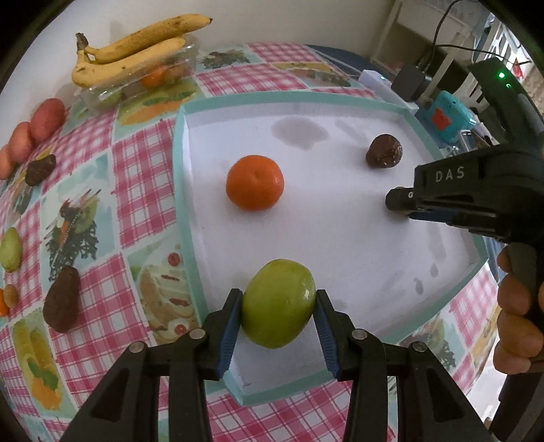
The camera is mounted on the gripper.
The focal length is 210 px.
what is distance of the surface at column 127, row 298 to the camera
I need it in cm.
12.0 centimetres or so.
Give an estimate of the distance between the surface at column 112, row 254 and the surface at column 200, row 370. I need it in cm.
Close to 12.7 centimetres.
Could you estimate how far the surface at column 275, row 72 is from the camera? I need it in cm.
Its depth is about 23.8 centimetres.
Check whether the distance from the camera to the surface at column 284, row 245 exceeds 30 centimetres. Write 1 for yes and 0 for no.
0
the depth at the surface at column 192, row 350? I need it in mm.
Approximately 65 millimetres.
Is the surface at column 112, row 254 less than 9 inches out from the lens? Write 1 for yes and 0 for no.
1
